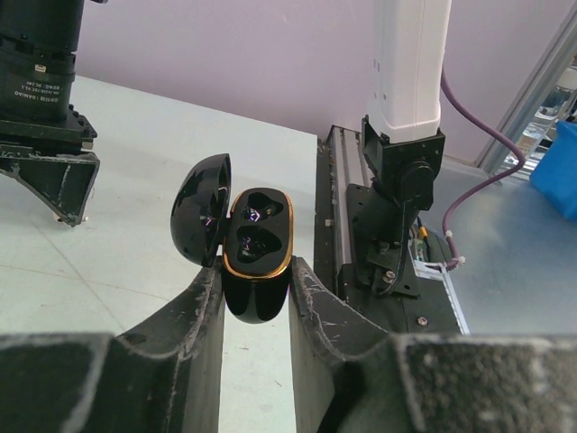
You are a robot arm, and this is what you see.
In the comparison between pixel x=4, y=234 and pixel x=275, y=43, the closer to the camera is pixel x=4, y=234.
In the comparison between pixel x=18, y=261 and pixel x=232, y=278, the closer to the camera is pixel x=232, y=278.
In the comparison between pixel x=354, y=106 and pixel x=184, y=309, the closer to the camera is pixel x=184, y=309.
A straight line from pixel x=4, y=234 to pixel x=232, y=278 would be 33.9 centimeters long.
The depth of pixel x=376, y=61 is 35.7 centimeters.
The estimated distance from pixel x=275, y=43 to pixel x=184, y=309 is 65.0 centimeters.
